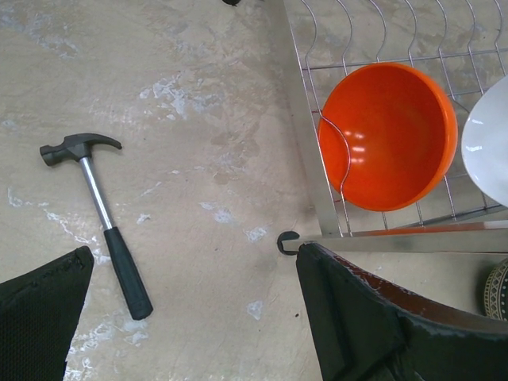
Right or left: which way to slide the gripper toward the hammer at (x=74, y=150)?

My answer: left.

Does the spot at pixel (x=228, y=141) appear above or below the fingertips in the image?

The spot at pixel (x=228, y=141) appears above the fingertips in the image.

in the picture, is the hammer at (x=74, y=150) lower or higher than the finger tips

In the picture, the hammer at (x=74, y=150) appears higher than the finger tips.

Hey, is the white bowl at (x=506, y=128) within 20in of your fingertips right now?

Yes.

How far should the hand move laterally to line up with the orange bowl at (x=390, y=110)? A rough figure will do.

14cm to the right.

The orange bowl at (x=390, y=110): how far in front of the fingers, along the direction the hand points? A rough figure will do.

14cm along the approach axis.

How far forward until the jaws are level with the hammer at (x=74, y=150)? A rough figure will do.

14cm ahead.

